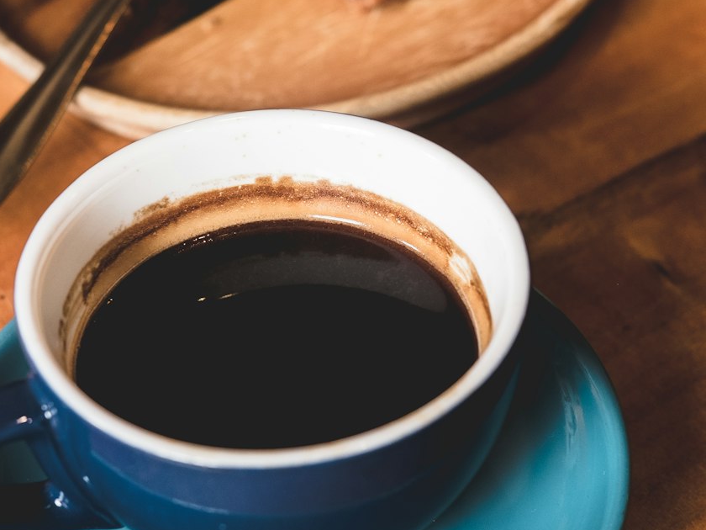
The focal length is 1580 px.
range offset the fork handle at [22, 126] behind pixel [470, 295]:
9.8 cm.
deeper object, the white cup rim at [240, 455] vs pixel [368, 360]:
Pixel [368, 360].
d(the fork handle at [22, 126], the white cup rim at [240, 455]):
17.7 cm.
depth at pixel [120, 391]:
31.4 cm.
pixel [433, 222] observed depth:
32.3 cm.
